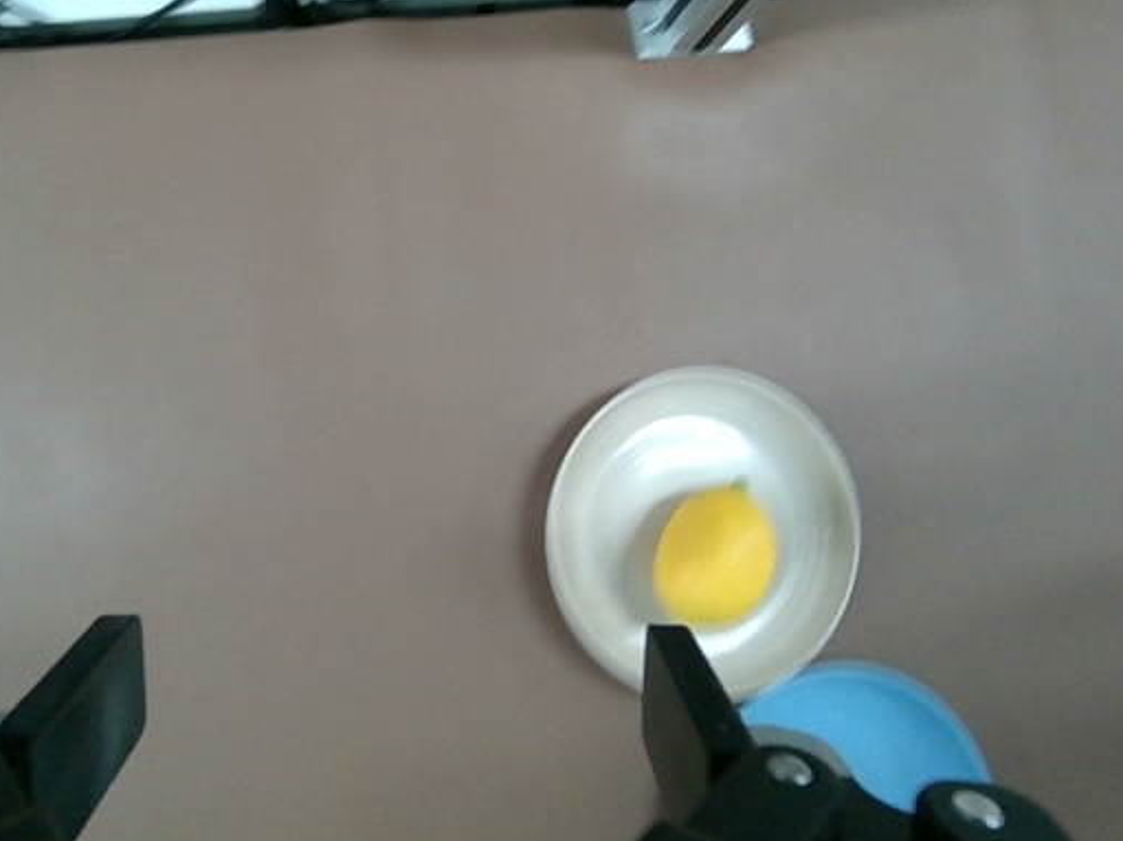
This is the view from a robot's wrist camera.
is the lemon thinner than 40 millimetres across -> No.
